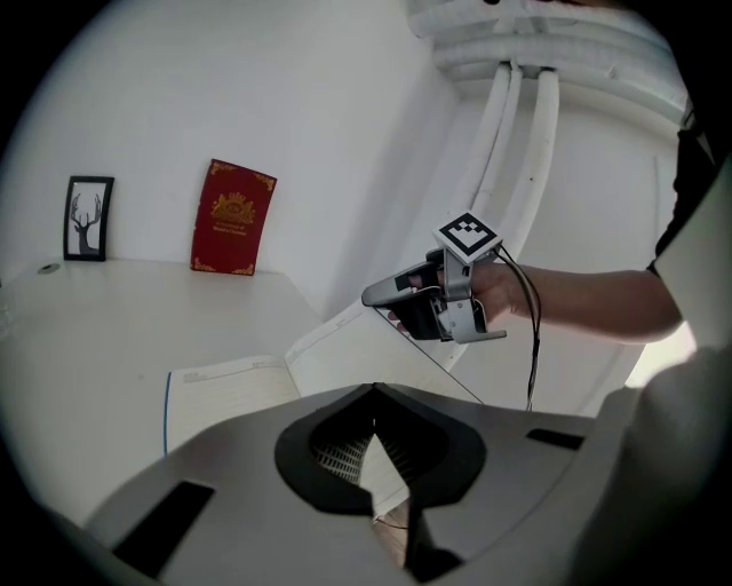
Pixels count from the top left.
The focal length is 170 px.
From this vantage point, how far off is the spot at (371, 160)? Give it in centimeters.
Approx. 54 cm
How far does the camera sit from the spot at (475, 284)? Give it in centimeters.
Approx. 18 cm
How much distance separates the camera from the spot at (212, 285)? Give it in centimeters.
Approx. 31 cm
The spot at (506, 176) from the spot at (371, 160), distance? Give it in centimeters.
Approx. 46 cm
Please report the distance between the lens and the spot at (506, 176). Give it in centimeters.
Approx. 38 cm
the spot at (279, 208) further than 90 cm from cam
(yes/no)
No
